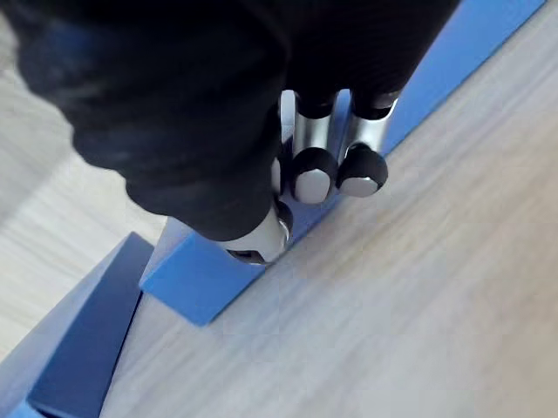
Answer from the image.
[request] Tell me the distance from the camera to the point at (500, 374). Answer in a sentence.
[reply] The point at (500, 374) lies at roughly 62 mm from the camera.
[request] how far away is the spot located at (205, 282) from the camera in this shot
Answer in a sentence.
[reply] The camera sees the spot located at (205, 282) at a depth of 141 mm.
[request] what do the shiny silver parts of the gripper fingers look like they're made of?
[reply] they look like they're made of metal.
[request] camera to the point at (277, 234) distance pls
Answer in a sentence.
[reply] In camera coordinates, the point at (277, 234) has a depth of 95 mm.
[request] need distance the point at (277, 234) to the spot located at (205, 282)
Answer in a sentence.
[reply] The straight-line distance between the point at (277, 234) and the spot located at (205, 282) is 66 mm.
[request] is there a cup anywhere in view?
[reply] no, there isn't one
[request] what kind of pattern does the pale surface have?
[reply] faint wood grain streaks
